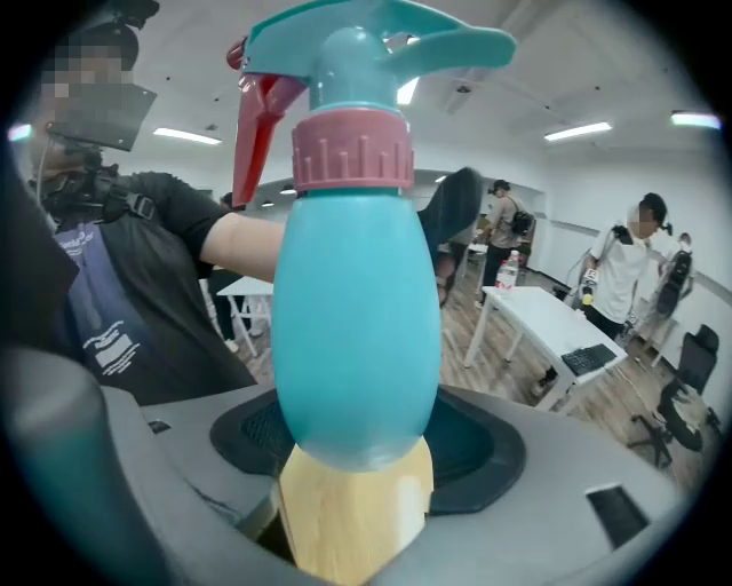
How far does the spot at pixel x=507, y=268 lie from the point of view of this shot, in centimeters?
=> 96.2 cm
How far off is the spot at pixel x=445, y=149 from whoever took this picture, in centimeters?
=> 295.1 cm
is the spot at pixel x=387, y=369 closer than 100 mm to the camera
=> yes
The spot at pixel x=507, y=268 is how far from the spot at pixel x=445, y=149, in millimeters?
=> 3698 mm
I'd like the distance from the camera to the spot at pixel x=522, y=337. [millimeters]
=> 1336 mm
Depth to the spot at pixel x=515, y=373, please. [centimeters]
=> 130.0 cm
